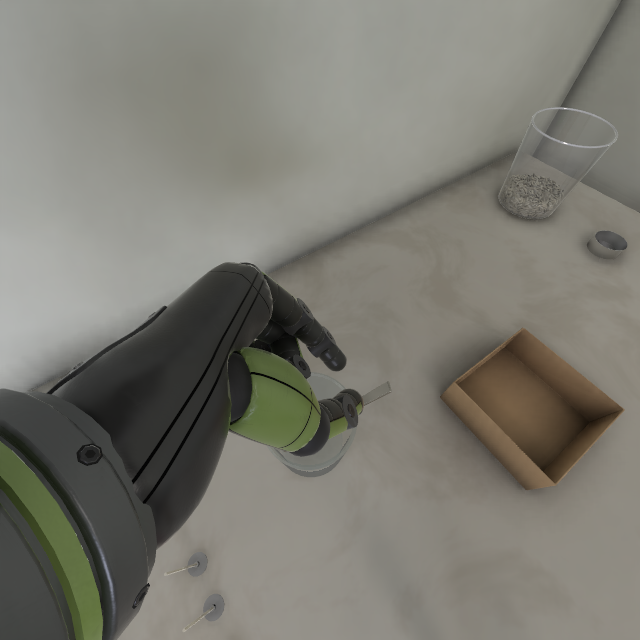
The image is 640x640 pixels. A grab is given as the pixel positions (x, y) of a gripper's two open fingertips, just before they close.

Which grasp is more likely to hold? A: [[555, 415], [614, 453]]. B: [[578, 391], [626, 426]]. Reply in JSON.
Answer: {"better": "A", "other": "finger_hits_object"}

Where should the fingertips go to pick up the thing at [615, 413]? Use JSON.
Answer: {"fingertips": [[547, 433], [587, 472]]}

